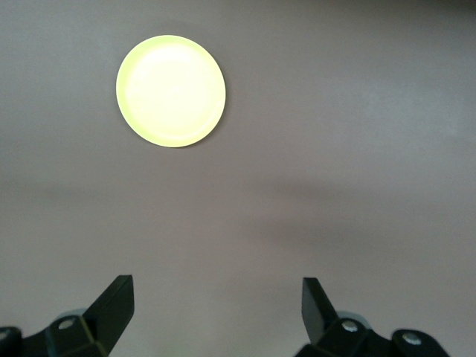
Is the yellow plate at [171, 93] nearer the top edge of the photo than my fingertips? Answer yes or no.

Yes.

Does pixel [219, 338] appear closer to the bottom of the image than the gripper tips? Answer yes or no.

Yes.

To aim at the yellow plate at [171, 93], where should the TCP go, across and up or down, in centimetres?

10.6 to the left, then 17.1 up

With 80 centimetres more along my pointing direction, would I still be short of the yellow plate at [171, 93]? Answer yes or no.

No.

